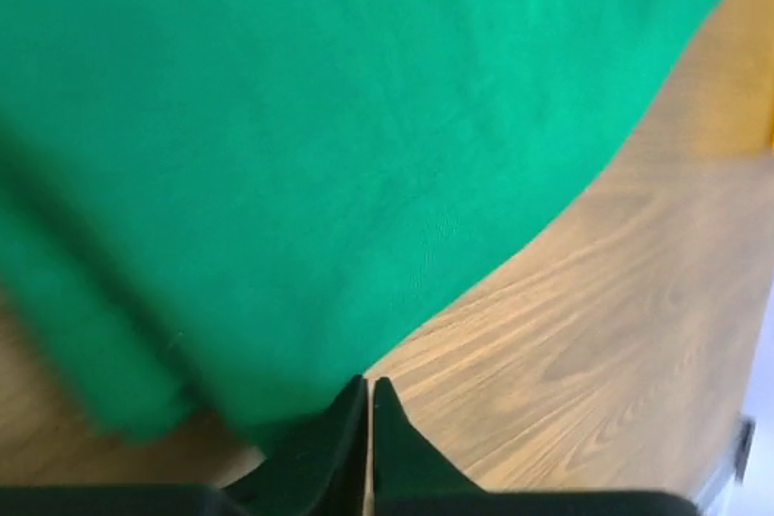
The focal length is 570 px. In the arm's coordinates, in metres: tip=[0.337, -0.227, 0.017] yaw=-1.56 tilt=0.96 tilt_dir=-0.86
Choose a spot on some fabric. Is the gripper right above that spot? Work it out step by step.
Fabric: at (224, 173)
Spot straight below the gripper: (361, 378)
Offset right in the image: about -0.034 m
Offset up in the image: about 0.055 m
Image right, in the arm's axes = (cos(yaw), sin(yaw)) = (cos(-1.56), sin(-1.56)) = (0.011, -1.000)
Image up, in the arm's axes = (-sin(yaw), cos(yaw)) = (1.000, 0.011)
Move = offset right * image right + offset up * image up = -0.034 * (0.011, -1.000) + 0.055 * (1.000, 0.011) = (0.055, 0.035) m
Goal = tip + move = (0.337, -0.227) + (0.055, 0.035) = (0.392, -0.192) m
Distance to move = sqrt(0.055^2 + 0.035^2) = 0.065 m
Lined up (within 0.02 m)? 0.065 >= 0.02, so no
